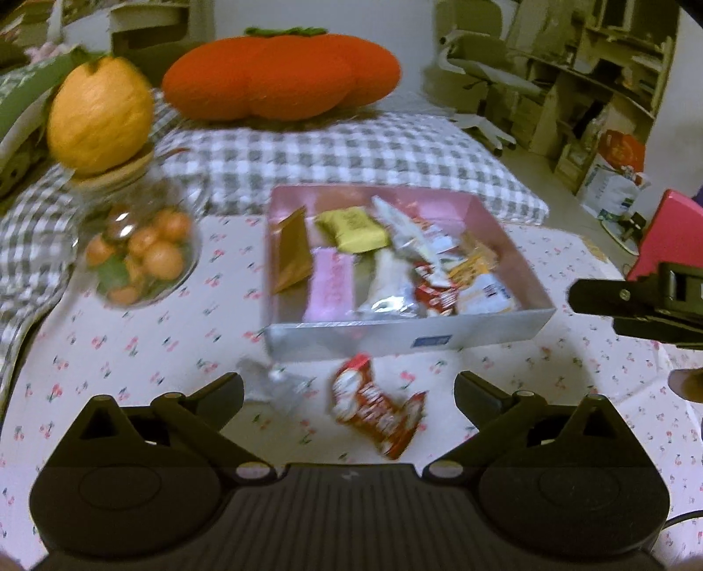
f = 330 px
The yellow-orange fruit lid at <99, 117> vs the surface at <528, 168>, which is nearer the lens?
The yellow-orange fruit lid at <99, 117>
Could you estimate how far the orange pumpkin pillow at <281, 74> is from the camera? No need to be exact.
0.31 meters
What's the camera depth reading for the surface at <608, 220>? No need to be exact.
1.29 meters
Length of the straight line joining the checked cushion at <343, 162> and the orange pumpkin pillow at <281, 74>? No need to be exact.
0.14 meters
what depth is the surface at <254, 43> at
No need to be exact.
0.32 meters
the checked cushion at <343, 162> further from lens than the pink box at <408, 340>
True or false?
True
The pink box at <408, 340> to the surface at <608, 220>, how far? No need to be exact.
1.76 meters
